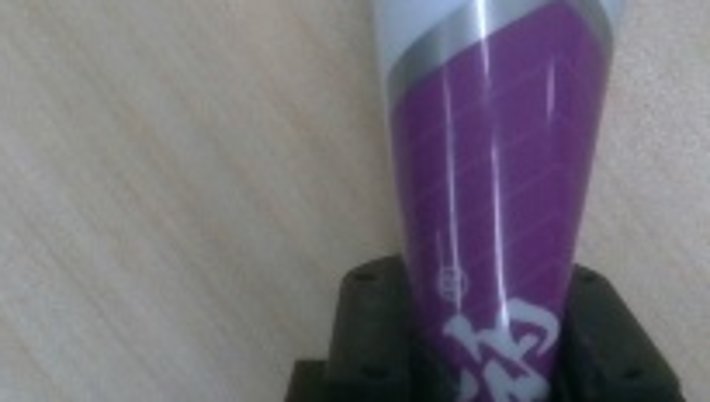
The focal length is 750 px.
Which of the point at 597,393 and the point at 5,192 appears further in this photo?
the point at 5,192

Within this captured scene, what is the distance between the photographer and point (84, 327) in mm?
115

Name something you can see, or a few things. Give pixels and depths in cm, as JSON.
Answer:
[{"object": "purple-and-white tube", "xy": [497, 143], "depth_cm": 7.9}]

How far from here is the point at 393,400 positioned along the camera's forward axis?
72mm

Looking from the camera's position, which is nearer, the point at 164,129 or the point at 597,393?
the point at 597,393

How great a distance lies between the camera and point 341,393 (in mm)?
72

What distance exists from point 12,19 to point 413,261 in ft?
0.23

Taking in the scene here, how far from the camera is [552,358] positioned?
8.0 centimetres

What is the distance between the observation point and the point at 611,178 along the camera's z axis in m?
0.11

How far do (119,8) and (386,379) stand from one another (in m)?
0.07

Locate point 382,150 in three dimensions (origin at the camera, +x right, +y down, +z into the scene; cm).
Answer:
(0.4, -0.7, 11.2)

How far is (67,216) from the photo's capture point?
11.3 cm

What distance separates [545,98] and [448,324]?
26mm

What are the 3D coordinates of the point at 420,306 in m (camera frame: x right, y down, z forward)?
(0.007, 0.012, 0.082)

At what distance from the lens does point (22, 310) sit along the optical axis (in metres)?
0.12

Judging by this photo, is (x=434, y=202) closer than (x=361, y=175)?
Yes

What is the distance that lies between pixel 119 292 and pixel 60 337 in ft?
0.04

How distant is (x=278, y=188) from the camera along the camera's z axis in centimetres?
11.3
